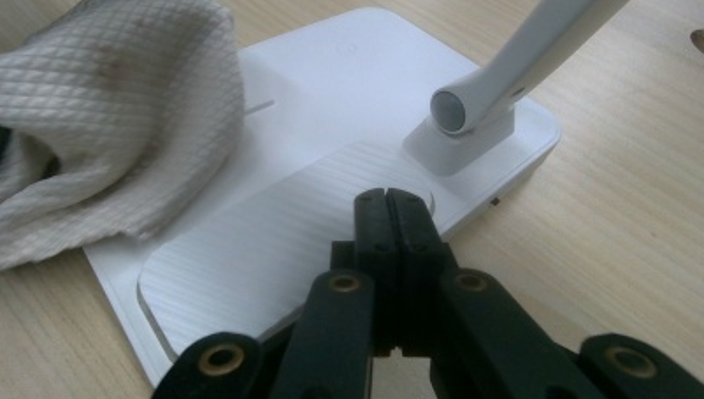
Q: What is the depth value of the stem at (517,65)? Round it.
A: 9 centimetres
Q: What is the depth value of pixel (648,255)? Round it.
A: 15 centimetres
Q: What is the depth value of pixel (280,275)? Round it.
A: 10 centimetres
